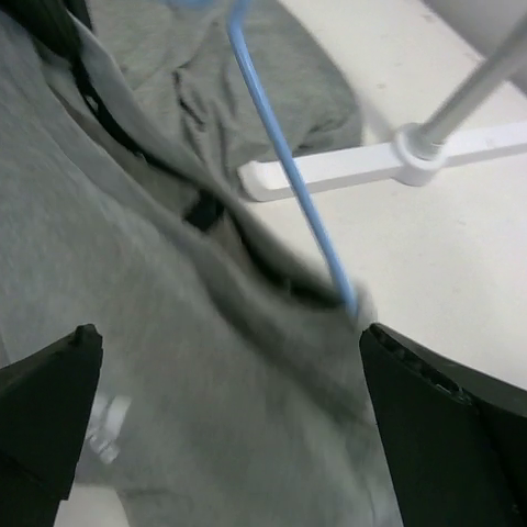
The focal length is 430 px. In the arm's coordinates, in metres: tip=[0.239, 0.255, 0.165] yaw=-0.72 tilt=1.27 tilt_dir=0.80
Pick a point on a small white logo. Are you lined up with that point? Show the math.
Small white logo: pixel (107, 434)
Spot straight below the gripper: (191, 400)
Gap right in the picture ≈ -0.053 m
Gap up in the picture ≈ -0.024 m
Picture right, in the arm's axes = (cos(yaw), sin(yaw)) = (cos(-0.72), sin(-0.72)) = (0.752, -0.659)
Picture up, in the arm's axes = (-sin(yaw), cos(yaw)) = (0.659, 0.752)
Move = gap right × picture right + gap up × picture up = -0.053 × (0.752, -0.659) + (-0.024) × (0.659, 0.752) = (-0.056, 0.017) m
Goal = tip + move = (0.239, 0.255) + (-0.056, 0.017) = (0.183, 0.272) m
Distance to move = √((-0.056)² + 0.017²) = 0.059 m
Lined up (within 0.02 m)? 0.059 ≥ 0.02, so no
